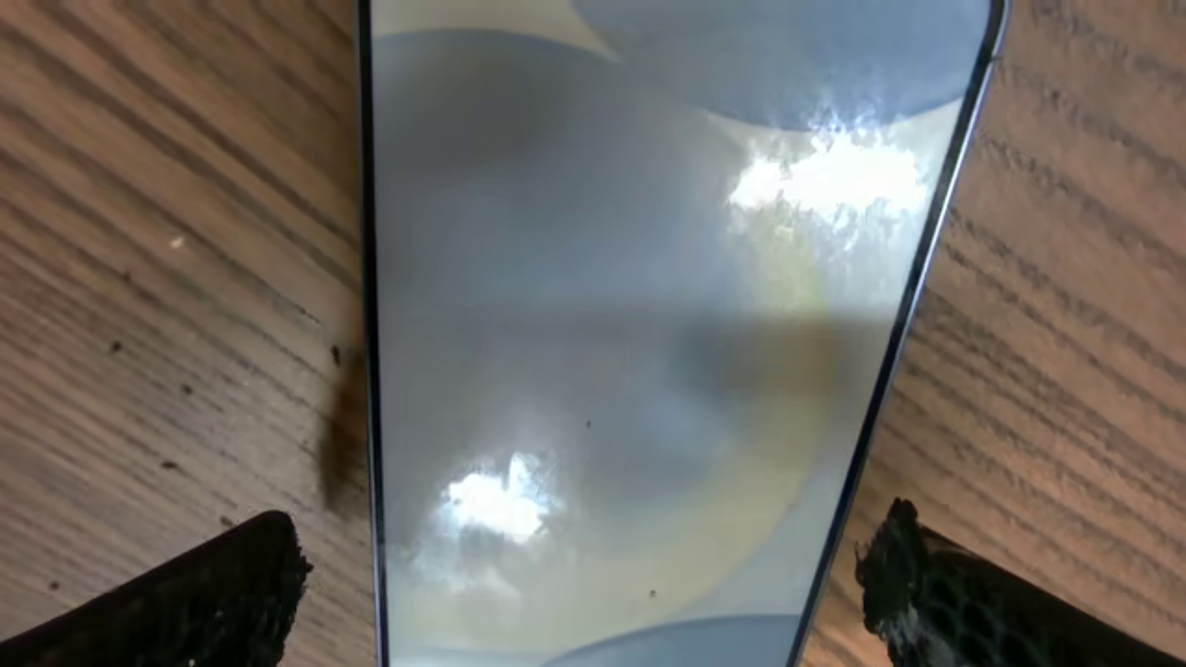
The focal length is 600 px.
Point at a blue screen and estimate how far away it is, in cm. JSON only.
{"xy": [630, 334], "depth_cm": 9.3}
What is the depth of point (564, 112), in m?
0.081
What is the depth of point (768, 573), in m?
0.109
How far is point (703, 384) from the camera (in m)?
0.096
